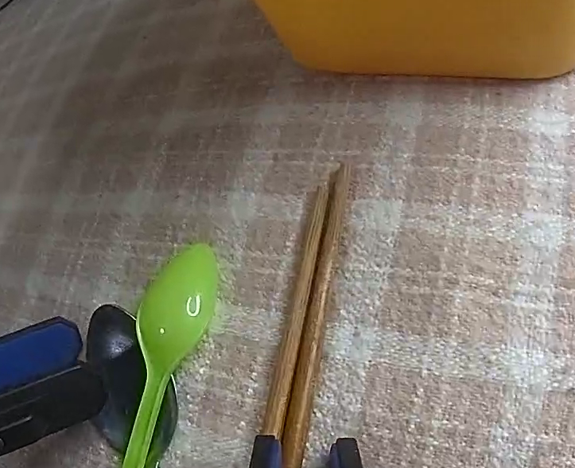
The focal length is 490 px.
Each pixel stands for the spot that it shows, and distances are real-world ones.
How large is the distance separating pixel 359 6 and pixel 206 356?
11.8 centimetres

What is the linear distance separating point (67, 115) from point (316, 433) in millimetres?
212

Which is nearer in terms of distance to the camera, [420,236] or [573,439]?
[573,439]

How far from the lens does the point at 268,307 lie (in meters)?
0.147

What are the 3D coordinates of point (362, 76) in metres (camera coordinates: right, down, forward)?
(0.027, -0.060, 0.175)

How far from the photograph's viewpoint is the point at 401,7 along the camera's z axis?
133mm

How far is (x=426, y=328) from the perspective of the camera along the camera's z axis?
5.00 inches

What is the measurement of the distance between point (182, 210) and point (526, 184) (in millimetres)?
118

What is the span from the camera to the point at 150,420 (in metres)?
0.139

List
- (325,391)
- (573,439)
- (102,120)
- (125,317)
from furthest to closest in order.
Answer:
1. (102,120)
2. (125,317)
3. (325,391)
4. (573,439)

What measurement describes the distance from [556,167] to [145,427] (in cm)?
14.9

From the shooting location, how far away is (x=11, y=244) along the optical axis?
21.7cm

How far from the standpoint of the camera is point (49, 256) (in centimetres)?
20.0

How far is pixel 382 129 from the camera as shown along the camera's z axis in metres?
0.161

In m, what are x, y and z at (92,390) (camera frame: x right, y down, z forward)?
(-0.061, 0.046, 0.137)

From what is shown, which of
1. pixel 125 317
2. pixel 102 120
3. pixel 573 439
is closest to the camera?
pixel 573 439

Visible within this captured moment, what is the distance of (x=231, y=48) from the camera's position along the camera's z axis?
21.1 cm

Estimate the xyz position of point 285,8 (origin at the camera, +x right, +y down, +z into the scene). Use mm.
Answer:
(-1, -75, 151)

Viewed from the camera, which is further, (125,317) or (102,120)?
(102,120)

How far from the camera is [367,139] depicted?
0.161m

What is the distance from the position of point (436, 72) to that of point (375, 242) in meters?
0.066

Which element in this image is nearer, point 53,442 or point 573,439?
point 573,439

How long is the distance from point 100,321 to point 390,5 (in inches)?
5.29
